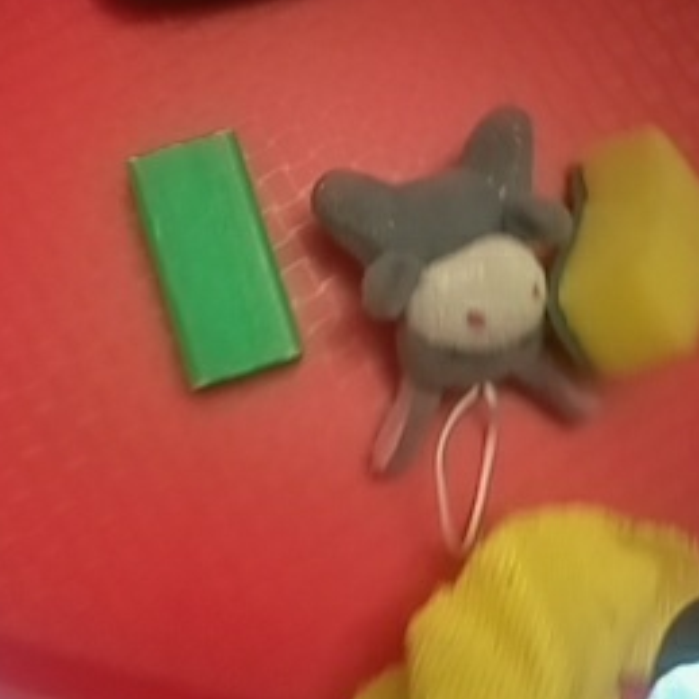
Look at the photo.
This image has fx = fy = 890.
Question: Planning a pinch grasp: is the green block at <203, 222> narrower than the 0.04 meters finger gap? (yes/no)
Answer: yes

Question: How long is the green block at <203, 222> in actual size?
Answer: It measures roughly 0.06 meters.

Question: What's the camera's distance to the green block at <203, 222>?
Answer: Somewhere near 0.22 meters.

